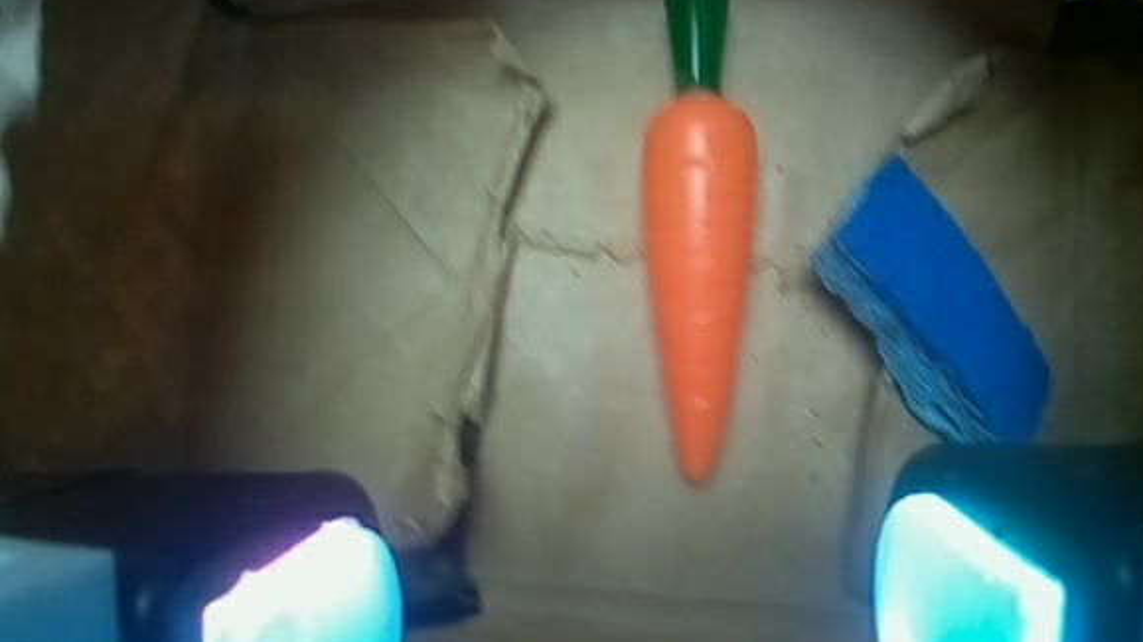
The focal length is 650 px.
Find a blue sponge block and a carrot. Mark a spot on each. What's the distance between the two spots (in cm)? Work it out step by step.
Blue sponge block: pixel (940, 303), depth ≈ 14.7 cm
Carrot: pixel (699, 253), depth ≈ 15.8 cm
Offset across the image ≈ 5.5 cm
Depth offset = 15.8 − 14.7 = 1.1 cm
Total distance = √(offset across the image² + depth offset²) = √(5.5² + 1.1²) = 5.6 cm
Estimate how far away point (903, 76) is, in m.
0.178
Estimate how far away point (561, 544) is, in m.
0.171
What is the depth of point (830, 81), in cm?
18.0
